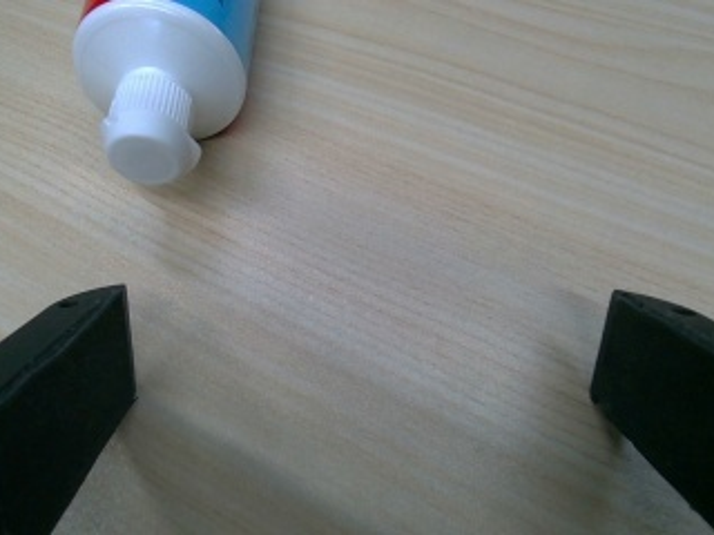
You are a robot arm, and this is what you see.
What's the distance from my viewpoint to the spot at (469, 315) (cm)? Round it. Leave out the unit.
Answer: 11
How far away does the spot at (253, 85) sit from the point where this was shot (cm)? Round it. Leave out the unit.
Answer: 14
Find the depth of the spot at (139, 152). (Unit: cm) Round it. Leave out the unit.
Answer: 10
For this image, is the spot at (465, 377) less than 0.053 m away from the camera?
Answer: no
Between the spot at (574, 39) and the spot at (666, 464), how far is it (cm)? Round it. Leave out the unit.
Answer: 13
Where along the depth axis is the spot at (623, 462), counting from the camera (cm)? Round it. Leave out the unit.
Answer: 10
